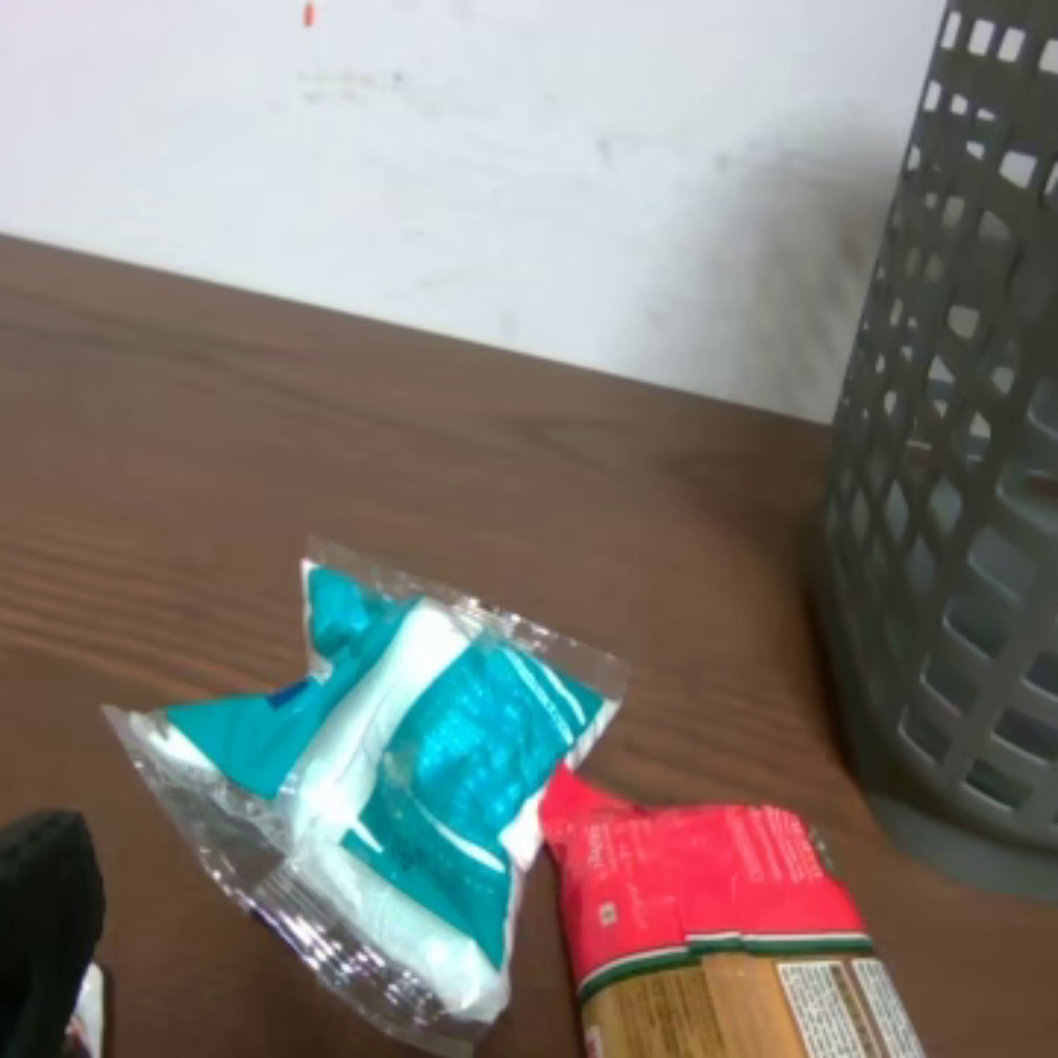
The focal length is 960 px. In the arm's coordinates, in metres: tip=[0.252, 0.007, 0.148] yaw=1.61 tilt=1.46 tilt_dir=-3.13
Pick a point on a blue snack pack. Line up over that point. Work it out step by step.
Blue snack pack: at (398, 768)
Going straight down, the gripper lands: below the picture
Offset right in the picture ≈ -0.016 m
Offset up in the picture ≈ 0.111 m
Picture right, in the arm's axes = (cos(yaw), sin(yaw)) = (cos(1.61), sin(1.61)) = (-0.039, 0.999)
Picture up, in the arm's axes = (-sin(yaw), cos(yaw)) = (-0.999, -0.039)
Move = offset right × picture right + offset up × picture up = -0.016 × (-0.039, 0.999) + 0.111 × (-0.999, -0.039) = (-0.110, -0.020) m
Goal = tip + move = (0.252, 0.007) + (-0.110, -0.020) = (0.142, -0.013) m
Distance to move = √((-0.110)² + (-0.020)²) = 0.112 m
Lined up already (within 0.02 m)? 0.112 ≥ 0.02, so no
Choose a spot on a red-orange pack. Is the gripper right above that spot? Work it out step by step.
Red-orange pack: at (706, 912)
Going straight down, the gripper lands: below the picture
Offset right in the picture ≈ 0.068 m
Offset up in the picture ≈ 0.090 m
Picture right, in the arm's axes = (cos(yaw), sin(yaw)) = (cos(1.61), sin(1.61)) = (-0.039, 0.999)
Picture up, in the arm's axes = (-sin(yaw), cos(yaw)) = (-0.999, -0.039)
Move = offset right × picture right + offset up × picture up = 0.068 × (-0.039, 0.999) + 0.090 × (-0.999, -0.039) = (-0.093, 0.064) m
Goal = tip + move = (0.252, 0.007) + (-0.093, 0.064) = (0.159, 0.071) m
Distance to move = √((-0.093)² + 0.064²) = 0.113 m
Lined up (within 0.02 m)? 0.113 ≥ 0.02, so no
